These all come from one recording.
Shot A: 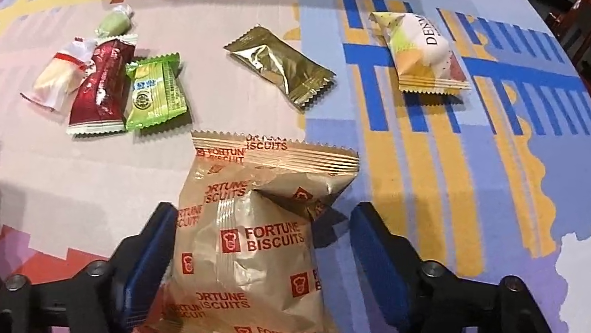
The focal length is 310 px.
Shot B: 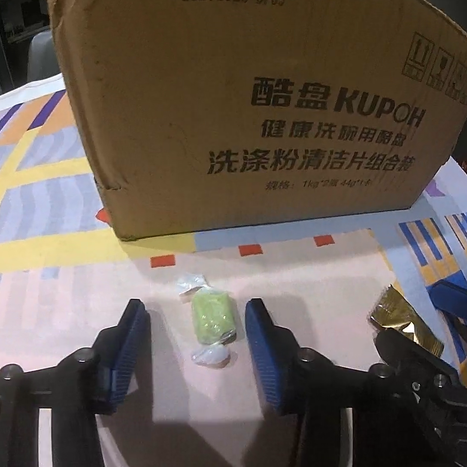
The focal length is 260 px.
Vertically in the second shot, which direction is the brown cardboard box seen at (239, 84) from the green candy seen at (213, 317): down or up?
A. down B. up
B.
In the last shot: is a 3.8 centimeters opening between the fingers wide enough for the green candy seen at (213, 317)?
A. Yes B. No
A.
